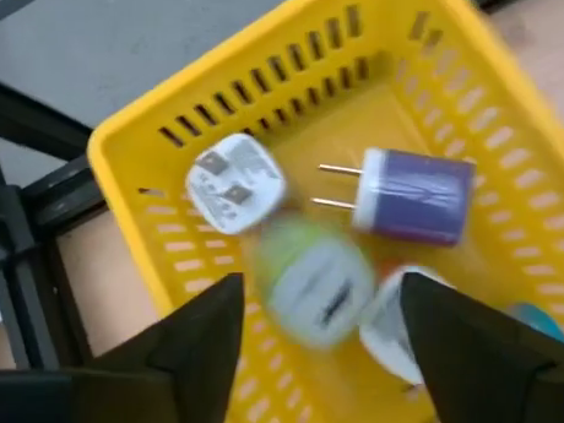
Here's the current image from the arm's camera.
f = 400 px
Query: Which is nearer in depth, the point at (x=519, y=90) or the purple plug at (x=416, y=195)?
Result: The point at (x=519, y=90) is closer.
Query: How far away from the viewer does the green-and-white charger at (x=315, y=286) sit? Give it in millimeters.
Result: It's 112 millimeters away.
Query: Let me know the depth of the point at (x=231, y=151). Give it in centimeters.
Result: About 12.1 centimeters.
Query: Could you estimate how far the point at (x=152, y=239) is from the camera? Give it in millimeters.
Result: The camera is 110 millimeters from the point at (x=152, y=239).
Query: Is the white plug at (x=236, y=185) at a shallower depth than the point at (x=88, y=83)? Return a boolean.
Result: true
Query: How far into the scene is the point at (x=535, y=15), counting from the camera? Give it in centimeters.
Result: That's 14.5 centimeters.
